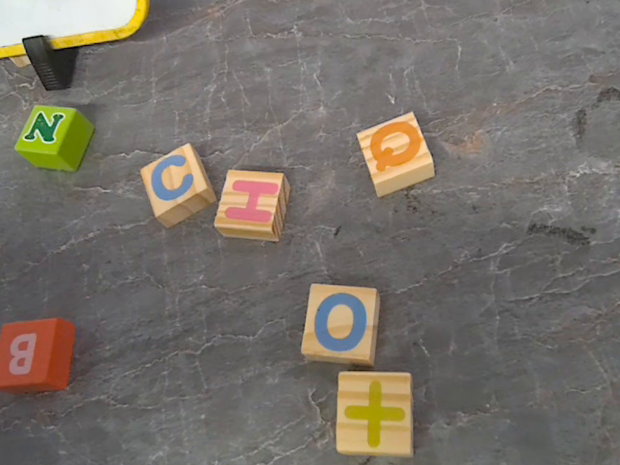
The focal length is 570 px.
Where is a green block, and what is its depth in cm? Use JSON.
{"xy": [57, 132], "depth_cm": 31.4}
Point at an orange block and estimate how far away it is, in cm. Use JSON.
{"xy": [35, 343], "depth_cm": 26.8}
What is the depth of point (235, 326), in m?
0.268
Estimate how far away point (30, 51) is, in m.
0.335
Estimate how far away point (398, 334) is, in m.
0.253
